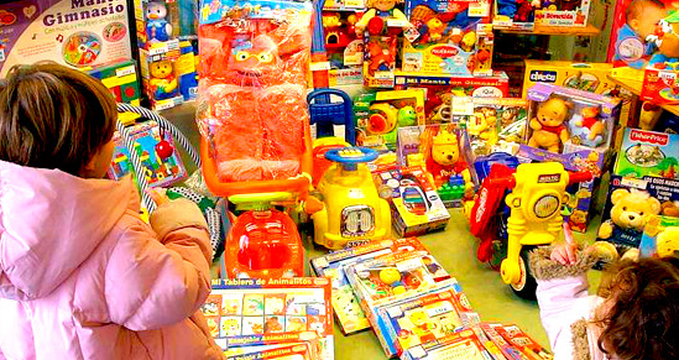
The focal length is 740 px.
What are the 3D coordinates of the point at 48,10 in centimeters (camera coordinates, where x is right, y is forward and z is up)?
(-108, 275, 63)

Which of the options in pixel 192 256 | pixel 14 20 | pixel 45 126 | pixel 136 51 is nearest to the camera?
pixel 45 126

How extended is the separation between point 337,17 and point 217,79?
0.85m

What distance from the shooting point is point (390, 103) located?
11.5 feet

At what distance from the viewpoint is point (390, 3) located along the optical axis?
335 centimetres

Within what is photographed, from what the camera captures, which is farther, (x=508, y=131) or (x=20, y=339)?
(x=508, y=131)

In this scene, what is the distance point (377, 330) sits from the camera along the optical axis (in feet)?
7.78

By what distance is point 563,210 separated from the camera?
2.92 metres

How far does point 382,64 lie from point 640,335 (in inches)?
87.5

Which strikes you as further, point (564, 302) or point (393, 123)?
point (393, 123)

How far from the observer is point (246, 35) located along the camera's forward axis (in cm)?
285

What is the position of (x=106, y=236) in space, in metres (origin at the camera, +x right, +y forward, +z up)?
(-0.40, 1.26, -0.10)

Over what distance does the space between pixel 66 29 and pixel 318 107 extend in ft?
3.40

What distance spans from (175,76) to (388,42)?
39.0 inches

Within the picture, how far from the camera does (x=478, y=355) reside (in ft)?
7.43

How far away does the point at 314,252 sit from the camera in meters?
2.87

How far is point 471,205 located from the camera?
9.66 feet

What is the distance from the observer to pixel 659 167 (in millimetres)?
2768

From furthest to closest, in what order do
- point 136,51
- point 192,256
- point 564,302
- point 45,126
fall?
point 136,51 → point 564,302 → point 192,256 → point 45,126

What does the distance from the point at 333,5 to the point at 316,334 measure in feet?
5.51

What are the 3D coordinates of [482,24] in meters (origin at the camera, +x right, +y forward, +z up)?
(0.66, 3.49, 0.72)

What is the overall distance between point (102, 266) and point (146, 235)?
9 cm
